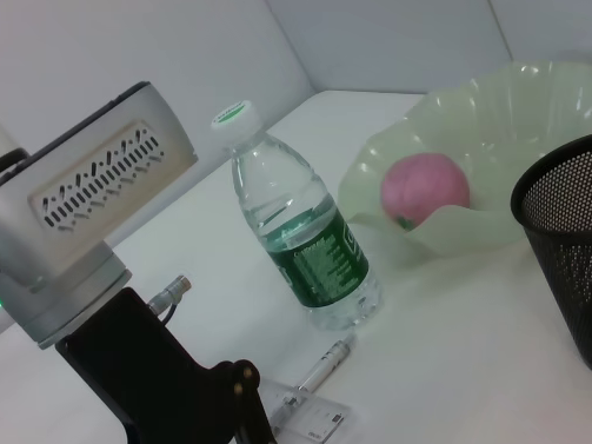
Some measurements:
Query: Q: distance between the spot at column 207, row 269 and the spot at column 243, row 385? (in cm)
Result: 35.8 cm.
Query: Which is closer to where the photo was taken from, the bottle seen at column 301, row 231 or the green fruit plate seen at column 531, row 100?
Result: The bottle.
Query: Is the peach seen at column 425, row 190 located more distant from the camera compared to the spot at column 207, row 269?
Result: Nope.
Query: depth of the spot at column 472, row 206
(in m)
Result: 0.577 m.
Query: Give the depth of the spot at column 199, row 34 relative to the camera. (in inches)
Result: 36.8 in.
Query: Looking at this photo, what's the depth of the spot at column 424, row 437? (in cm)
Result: 40.7 cm.
